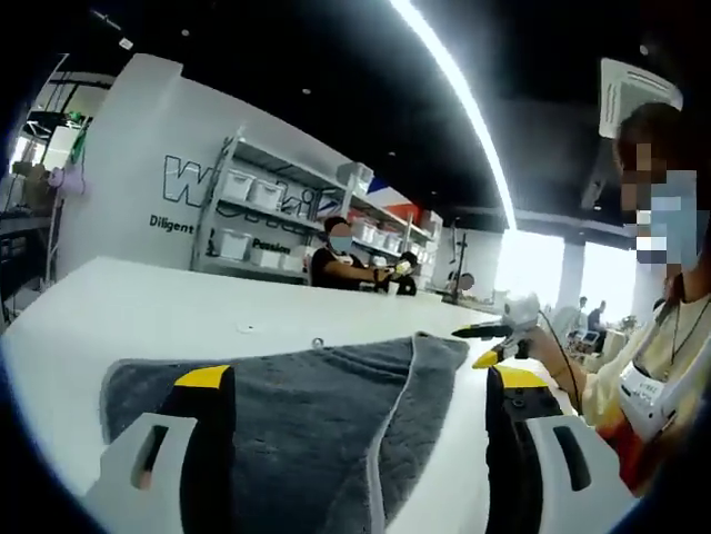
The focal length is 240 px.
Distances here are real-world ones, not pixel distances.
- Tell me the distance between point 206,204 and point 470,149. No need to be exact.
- Somewhere around 3.5 m.
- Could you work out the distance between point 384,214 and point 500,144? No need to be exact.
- Around 2.1 m.
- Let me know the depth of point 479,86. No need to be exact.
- Roughly 1.6 m.
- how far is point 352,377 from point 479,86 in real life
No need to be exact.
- That's roughly 2.6 m.
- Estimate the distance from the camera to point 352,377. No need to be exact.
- Somewhere near 0.3 m.
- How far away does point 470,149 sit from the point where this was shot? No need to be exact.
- About 2.8 m from the camera.
